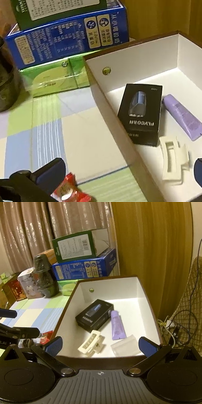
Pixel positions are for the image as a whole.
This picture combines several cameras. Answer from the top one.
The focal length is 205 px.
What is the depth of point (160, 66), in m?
0.52
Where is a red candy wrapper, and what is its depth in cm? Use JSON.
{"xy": [71, 192], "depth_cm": 30.4}
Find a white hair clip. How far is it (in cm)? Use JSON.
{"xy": [174, 161], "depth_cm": 33.5}
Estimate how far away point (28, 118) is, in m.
0.46
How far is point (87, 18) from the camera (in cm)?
40.3
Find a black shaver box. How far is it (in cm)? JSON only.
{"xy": [141, 112], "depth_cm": 38.4}
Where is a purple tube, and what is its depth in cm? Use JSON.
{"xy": [183, 116], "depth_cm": 40.6}
